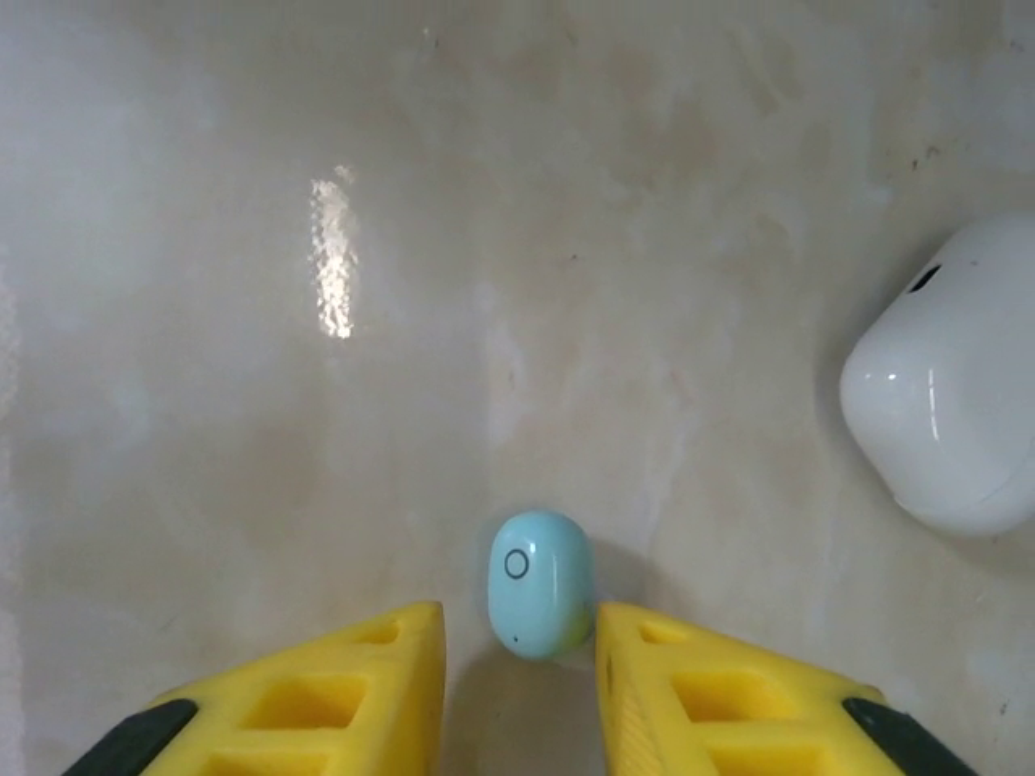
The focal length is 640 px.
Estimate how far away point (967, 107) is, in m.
0.136
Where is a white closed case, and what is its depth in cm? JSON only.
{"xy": [954, 396], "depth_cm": 10.7}
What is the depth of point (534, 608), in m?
0.091
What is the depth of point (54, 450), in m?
0.083
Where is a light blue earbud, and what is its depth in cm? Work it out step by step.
Location: (539, 584)
Endpoints: (541, 510), (541, 658)
Apparent size = 658 - 510 = 148 px
Actual size ~ 2.2 cm
Distance = focal length * actual size / apparent size = 640 * 2.2 / 148 = 9.5 cm
